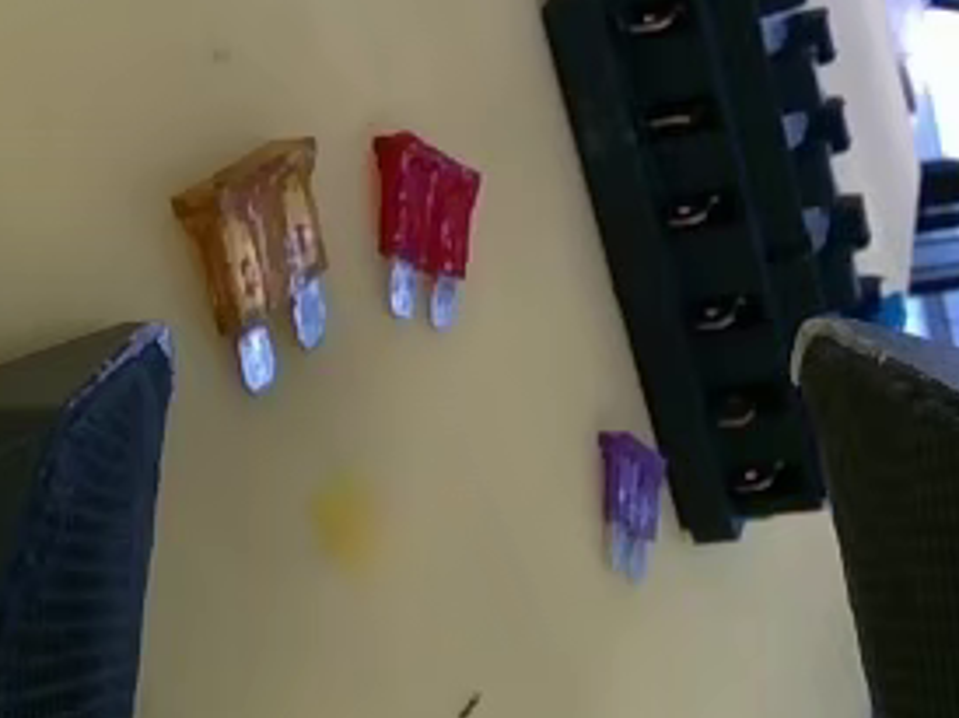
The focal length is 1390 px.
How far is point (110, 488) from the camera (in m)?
0.079
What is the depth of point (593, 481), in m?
0.191
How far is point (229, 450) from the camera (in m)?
0.116
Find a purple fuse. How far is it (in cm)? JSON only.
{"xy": [628, 464], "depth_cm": 19.8}
